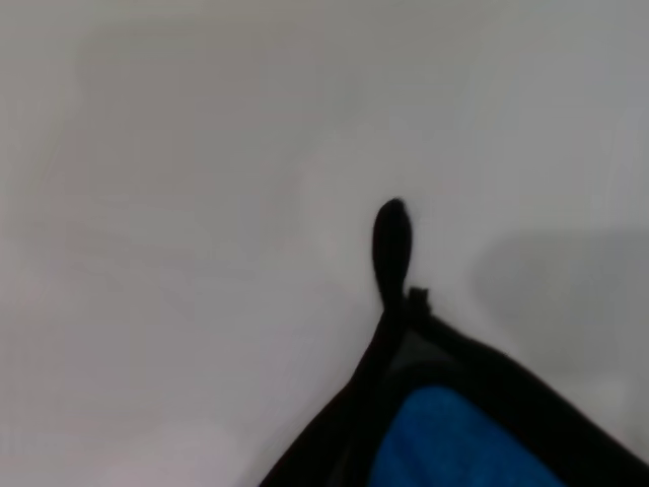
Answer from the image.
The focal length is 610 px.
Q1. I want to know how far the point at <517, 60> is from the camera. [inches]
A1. Approximately 11.6 inches

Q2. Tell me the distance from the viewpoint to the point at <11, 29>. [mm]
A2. Approximately 297 millimetres

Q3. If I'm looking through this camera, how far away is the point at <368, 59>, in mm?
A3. Approximately 293 millimetres

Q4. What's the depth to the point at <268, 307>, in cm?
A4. Approximately 26.7 centimetres

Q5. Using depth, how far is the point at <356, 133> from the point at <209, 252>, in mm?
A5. Approximately 88 millimetres

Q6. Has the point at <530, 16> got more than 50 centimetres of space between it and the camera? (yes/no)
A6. No

